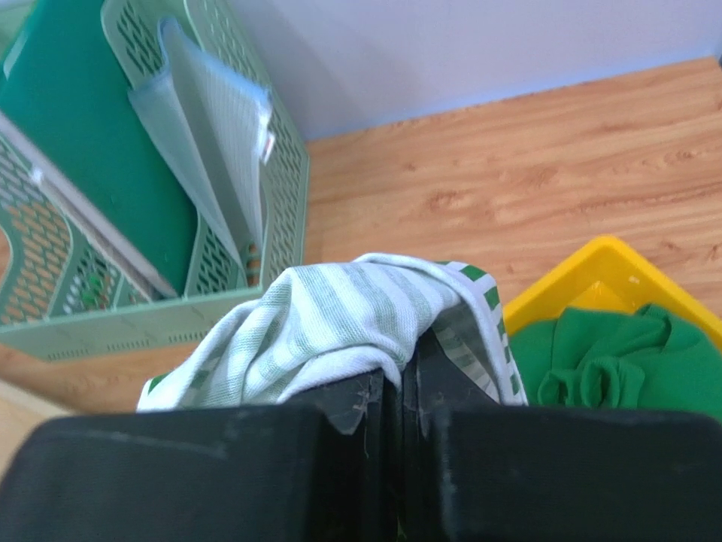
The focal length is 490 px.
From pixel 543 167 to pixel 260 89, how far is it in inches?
13.18

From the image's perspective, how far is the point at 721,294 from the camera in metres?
0.426

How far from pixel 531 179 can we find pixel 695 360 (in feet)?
0.954

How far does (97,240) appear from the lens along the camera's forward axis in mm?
418

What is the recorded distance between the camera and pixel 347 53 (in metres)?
0.590

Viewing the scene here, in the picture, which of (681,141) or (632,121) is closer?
(681,141)

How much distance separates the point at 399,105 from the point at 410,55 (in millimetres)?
75

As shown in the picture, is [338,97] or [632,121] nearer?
[632,121]

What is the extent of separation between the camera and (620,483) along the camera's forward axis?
0.030 m

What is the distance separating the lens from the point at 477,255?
1.714 feet

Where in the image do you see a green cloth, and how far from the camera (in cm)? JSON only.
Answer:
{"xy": [638, 361], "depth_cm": 33.6}

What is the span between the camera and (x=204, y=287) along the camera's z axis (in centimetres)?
51.6

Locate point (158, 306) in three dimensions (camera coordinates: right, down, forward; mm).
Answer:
(-198, 34, 495)

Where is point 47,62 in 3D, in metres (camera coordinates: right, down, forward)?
(-0.217, -0.145, 0.353)

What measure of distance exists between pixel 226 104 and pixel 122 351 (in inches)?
12.90

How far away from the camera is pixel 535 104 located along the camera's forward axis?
2.011 ft

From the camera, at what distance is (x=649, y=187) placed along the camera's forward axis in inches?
19.85

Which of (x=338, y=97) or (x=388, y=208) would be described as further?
(x=338, y=97)
